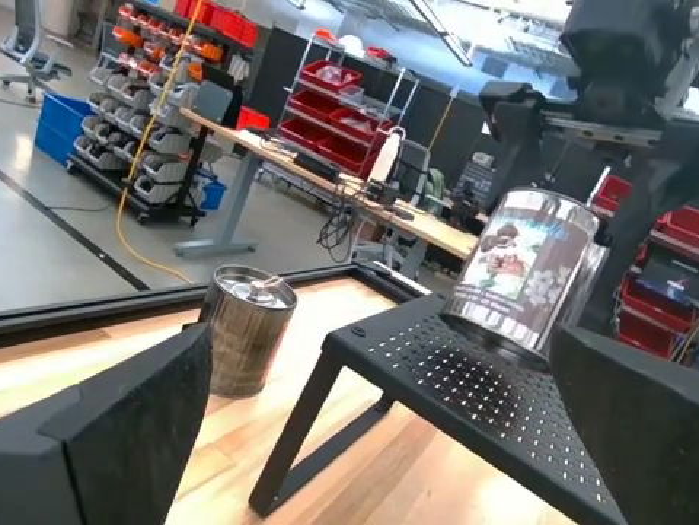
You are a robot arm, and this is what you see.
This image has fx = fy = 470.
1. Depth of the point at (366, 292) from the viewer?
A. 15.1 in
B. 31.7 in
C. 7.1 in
B
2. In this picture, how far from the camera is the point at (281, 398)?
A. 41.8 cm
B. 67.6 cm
A
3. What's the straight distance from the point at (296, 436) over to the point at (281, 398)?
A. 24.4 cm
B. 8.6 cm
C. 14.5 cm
C
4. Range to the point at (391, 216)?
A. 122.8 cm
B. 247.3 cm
B
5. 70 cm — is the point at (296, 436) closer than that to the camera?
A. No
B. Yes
B
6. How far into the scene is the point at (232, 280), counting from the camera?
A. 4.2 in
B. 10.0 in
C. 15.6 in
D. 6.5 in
C
